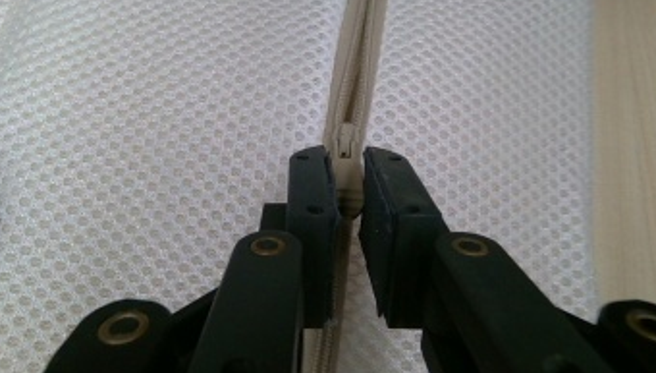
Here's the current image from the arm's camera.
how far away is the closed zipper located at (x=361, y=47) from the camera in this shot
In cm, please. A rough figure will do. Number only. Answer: 14
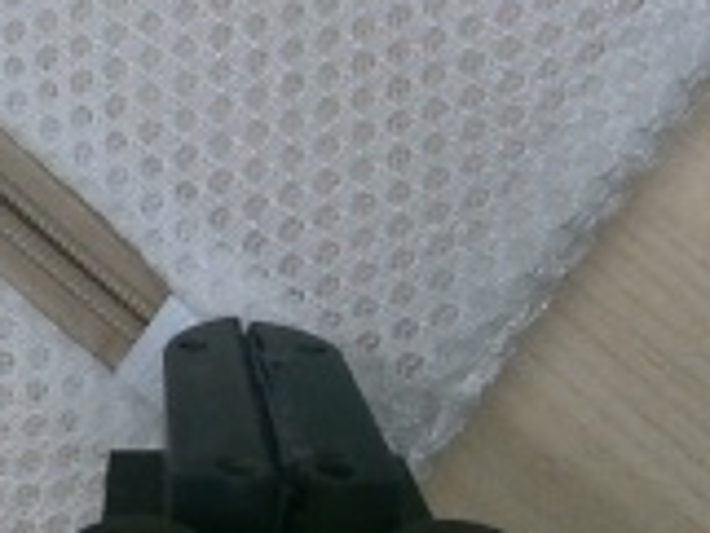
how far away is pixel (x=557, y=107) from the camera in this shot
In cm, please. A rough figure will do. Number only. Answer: 12
